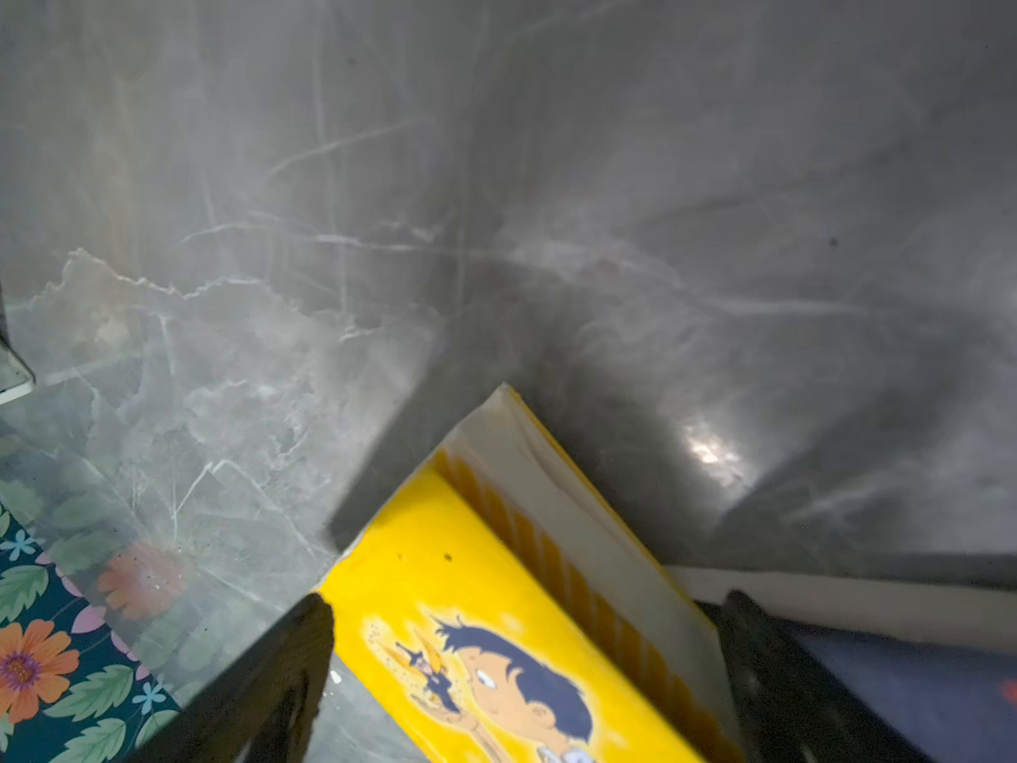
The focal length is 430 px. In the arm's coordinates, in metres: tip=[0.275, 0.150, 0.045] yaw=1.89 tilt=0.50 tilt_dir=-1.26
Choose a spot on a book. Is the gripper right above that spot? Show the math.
Book: at (524, 639)
Where the gripper would land: (515, 612)
Offset right in the image ~ 0.003 m
Offset up in the image ~ -0.006 m
Image right, in the arm's axes = (cos(yaw), sin(yaw)) = (cos(1.89), sin(1.89)) = (-0.314, 0.949)
Image up, in the arm's axes = (-sin(yaw), cos(yaw)) = (-0.949, -0.314)
Move = offset right * image right + offset up * image up = 0.003 * (-0.314, 0.949) + (-0.006) * (-0.949, -0.314) = (0.005, 0.005) m
New position = tip + move = (0.275, 0.150) + (0.005, 0.005) = (0.280, 0.155) m
Length of the move = sqrt(0.005**2 + 0.005**2) = 0.007 m
Lined up (within 0.02 m)? 0.007 < 0.02, so yes
